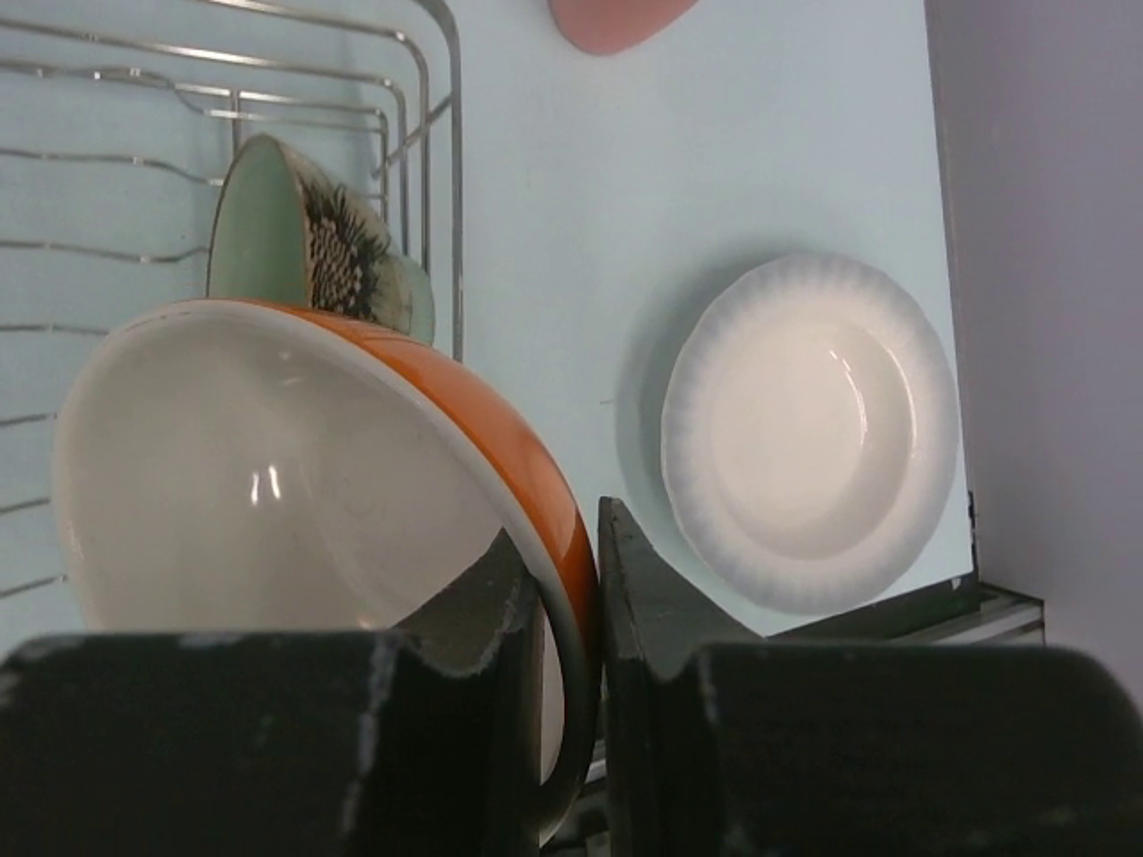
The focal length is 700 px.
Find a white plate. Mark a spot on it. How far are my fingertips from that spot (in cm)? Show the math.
Where the fingertips would meet: at (566, 501), depth ≈ 14.9 cm
White plate: at (811, 402), depth ≈ 42.9 cm
Ahead = object depth - fingertip depth = 42.9 - 14.9 = 28.0 cm
Right of the fingertips ≈ 14.8 cm
Down from the fingertips ≈ -2.9 cm
Total distance = √(ahead² + right² + down²) = √(28.0² + 14.8² + (-2.9)²) = 31.8 cm
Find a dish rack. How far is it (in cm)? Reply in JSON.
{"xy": [129, 115], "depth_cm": 31.0}
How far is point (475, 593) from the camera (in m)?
0.093
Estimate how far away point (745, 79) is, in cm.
41.9
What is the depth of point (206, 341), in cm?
13.7
